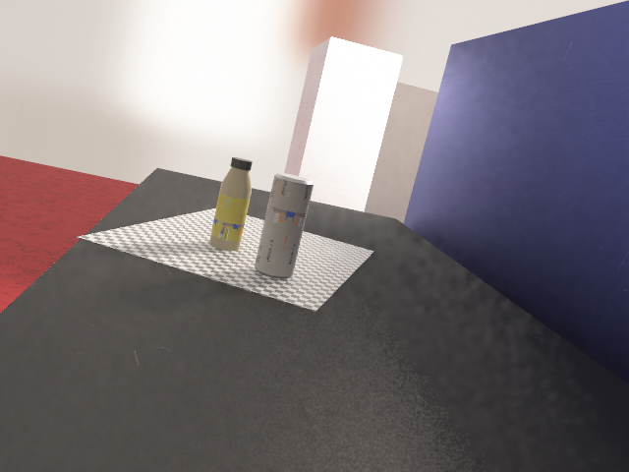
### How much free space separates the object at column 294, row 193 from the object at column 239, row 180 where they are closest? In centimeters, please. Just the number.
7.1

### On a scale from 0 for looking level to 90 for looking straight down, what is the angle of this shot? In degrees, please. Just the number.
11

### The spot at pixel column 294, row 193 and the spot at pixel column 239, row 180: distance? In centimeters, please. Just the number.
12.7

